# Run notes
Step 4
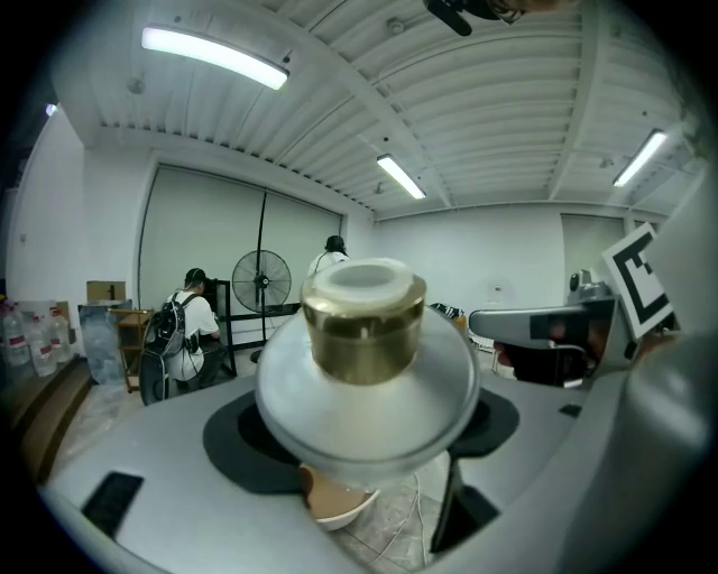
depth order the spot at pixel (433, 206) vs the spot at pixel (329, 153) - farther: the spot at pixel (433, 206)
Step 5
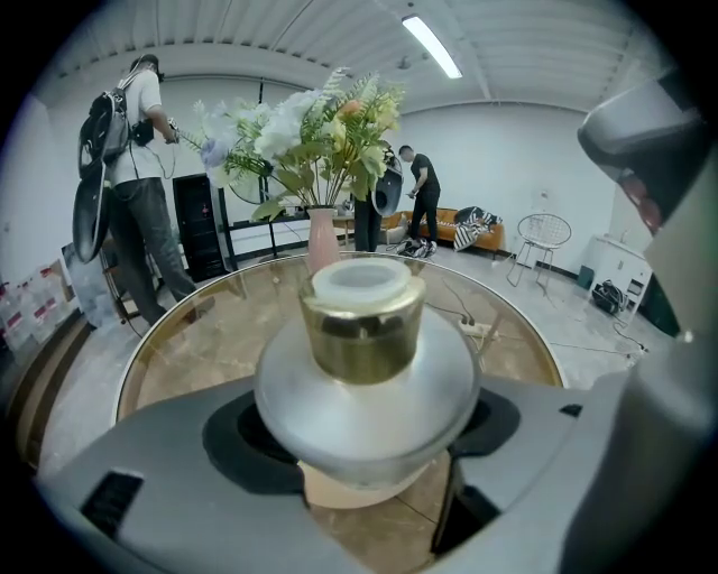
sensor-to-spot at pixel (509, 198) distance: 6.5 ft
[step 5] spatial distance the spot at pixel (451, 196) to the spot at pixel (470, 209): 1.8 ft
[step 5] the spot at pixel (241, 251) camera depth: 5.9 ft
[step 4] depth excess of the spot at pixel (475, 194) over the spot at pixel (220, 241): 2.2 ft
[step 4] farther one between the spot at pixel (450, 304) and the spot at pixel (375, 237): the spot at pixel (375, 237)
